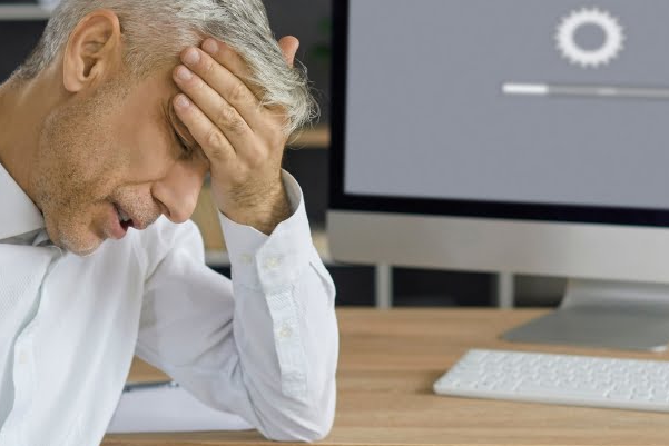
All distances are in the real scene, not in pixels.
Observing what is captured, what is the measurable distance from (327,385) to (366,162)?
1.56 feet

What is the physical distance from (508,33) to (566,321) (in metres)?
0.32

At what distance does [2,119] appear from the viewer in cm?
112

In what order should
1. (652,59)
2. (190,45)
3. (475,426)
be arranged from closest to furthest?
1. (190,45)
2. (475,426)
3. (652,59)

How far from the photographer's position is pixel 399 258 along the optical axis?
64.6 inches

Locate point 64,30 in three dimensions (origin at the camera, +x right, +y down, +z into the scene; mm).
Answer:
(-198, -141, 1078)

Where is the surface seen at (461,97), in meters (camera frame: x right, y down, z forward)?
(0.14, -0.14, 1.61)

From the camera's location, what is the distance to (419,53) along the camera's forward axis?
1621 mm

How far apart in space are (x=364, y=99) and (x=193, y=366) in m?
0.46

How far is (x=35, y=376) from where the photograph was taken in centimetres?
112

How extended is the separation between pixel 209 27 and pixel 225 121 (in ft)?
0.23

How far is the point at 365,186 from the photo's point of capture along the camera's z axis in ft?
5.42

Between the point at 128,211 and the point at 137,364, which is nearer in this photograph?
the point at 128,211

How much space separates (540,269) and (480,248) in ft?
0.23

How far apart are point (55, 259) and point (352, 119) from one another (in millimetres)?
573

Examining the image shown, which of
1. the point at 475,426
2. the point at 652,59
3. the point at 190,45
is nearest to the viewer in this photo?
the point at 190,45

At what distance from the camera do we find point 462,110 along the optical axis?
63.5 inches

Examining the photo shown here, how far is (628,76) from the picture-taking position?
1554 mm

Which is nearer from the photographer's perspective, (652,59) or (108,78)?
(108,78)

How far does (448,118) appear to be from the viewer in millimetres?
1617

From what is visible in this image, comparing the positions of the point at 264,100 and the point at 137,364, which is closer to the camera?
the point at 264,100

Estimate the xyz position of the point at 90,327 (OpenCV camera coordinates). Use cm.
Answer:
(-20, 9, 119)

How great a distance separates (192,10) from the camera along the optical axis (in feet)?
3.46
